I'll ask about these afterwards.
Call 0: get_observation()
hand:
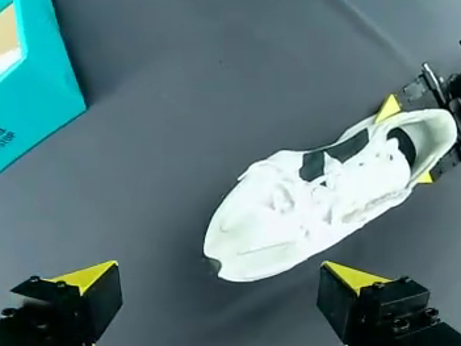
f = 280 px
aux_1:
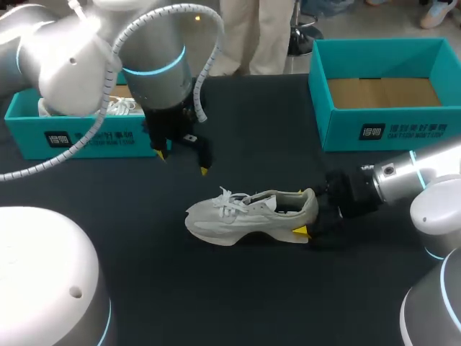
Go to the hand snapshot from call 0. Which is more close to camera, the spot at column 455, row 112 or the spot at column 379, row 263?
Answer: spot at column 455, row 112
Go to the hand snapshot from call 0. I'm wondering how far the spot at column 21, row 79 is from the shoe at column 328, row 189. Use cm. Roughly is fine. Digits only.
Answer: 29
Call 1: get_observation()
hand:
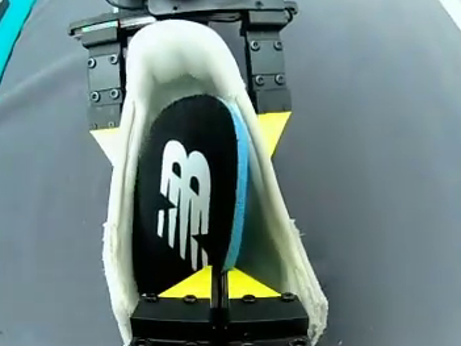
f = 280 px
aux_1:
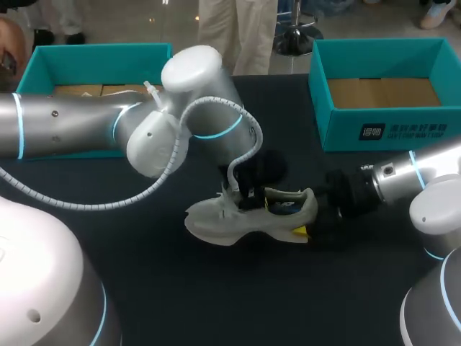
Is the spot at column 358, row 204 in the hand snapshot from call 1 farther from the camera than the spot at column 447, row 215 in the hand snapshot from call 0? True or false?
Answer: False.
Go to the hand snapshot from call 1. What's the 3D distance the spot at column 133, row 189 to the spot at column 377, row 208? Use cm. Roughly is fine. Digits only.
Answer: 18
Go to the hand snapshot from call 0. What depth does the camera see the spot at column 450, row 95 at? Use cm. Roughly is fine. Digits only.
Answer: 24
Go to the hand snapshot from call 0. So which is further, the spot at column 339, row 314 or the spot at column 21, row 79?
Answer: spot at column 21, row 79
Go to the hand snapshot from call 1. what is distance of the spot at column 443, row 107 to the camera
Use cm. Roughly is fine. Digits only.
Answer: 23
